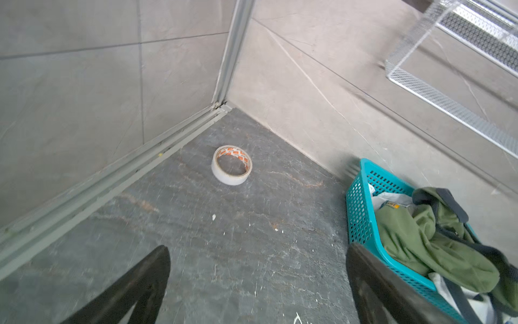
- Figure out the three-component gripper-frame offset to the dark strap located at [466, 311].
- To get to the dark strap located at [466, 311]: 32.3 cm to the right, 23.8 cm down and 8.3 cm forward.
- The tape roll located at [232, 180], left or right of the fingertips, and how much?
- 5.1 cm to the left, more or less.
- Give me the range from the camera to the teal basket located at [364, 234].
- About 36.7 cm from the camera.
- Give me the depth of the tape roll located at [232, 180].
- Close to 39.0 cm.
- Tell me the sideways offset of the teal basket located at [364, 234] relative to the end effector.
- Close to 21.9 cm to the right.
